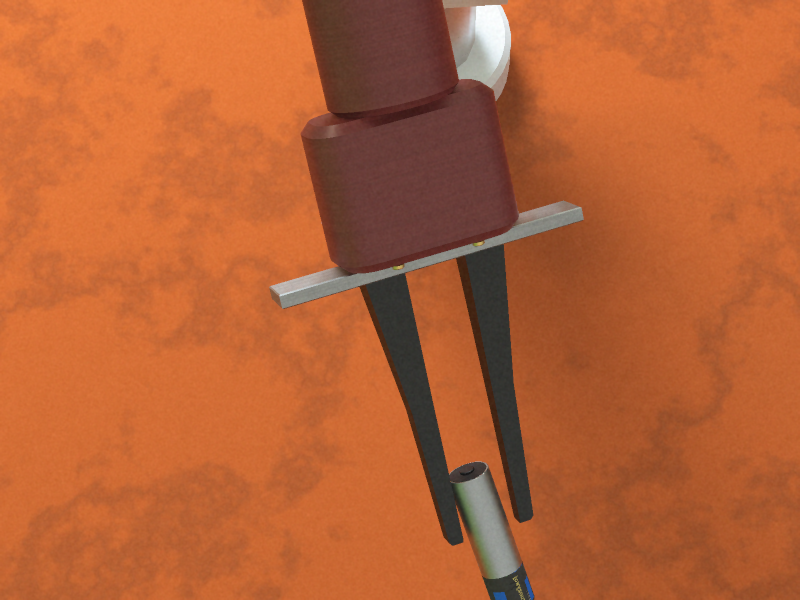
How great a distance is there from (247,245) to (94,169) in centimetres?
11.5

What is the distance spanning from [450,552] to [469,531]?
10.83 inches

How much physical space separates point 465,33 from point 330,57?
0.412m

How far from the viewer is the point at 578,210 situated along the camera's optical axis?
0.674m

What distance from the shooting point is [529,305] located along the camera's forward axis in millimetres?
1028

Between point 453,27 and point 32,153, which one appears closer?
point 453,27

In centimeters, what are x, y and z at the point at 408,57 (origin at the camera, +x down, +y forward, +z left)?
(-9.1, 62.2, -0.3)

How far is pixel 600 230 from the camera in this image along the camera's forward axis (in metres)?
1.048

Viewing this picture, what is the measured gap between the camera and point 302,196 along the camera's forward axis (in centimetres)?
106.1

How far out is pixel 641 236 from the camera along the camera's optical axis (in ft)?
3.432

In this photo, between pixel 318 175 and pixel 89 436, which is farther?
pixel 89 436

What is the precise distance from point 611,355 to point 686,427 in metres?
0.063

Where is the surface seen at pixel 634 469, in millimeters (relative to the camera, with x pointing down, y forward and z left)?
(101, 985, -139)

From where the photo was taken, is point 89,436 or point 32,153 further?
point 32,153

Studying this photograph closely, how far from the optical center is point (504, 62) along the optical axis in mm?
1061

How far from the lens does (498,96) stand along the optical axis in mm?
1082

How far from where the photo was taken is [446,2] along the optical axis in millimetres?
961
